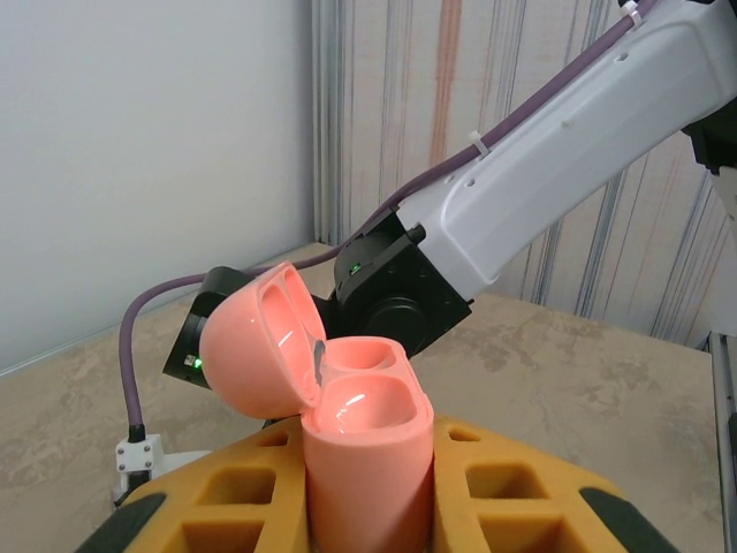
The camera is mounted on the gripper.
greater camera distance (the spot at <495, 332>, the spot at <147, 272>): The spot at <147, 272>
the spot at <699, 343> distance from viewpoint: 0.69 metres
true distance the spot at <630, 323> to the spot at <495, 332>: 0.26 metres
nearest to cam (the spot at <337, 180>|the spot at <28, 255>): The spot at <28, 255>
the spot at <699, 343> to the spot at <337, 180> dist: 0.71 metres
